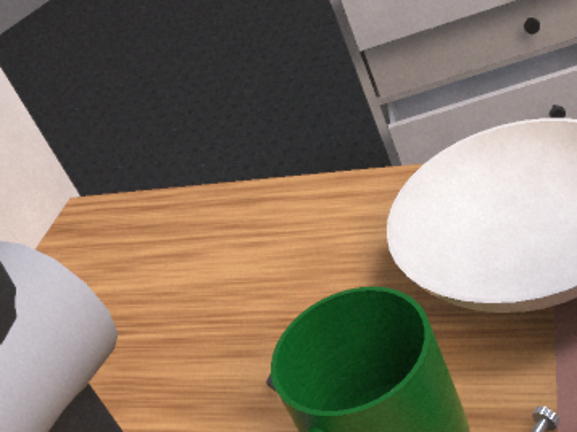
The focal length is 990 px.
How far into the scene is the bolt located at column 542, row 424, counting from the camera? 536 mm
Can you measure pixel column 290, row 170 to the bolt located at column 542, row 424? 1947 mm
Which object has the greater depth, pixel column 8, row 187 or pixel column 460, row 357? pixel column 8, row 187
Looking at this photo, is pixel column 290, row 170 or pixel column 498, row 187 farther from where the picture was taken? pixel column 290, row 170
The bowl located at column 506, row 218 — depth? 679 mm
Is pixel column 431, row 379 set back farther from the camera than pixel column 531, row 286? Return a boolean. false
How far apart are pixel column 431, row 379 and the bowl located at column 506, row 218 in real space, point to point? 204 mm
what's the real distance pixel column 8, row 187 to pixel column 498, row 187 419 mm
